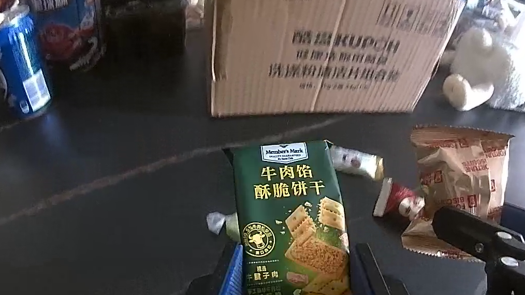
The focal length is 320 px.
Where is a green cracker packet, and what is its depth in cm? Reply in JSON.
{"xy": [290, 207], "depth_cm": 12.9}
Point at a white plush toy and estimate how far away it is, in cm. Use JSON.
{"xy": [502, 70], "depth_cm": 37.1}
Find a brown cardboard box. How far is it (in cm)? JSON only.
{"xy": [316, 27], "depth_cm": 24.0}
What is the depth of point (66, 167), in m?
0.226
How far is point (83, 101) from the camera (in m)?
0.281
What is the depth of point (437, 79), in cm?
43.4
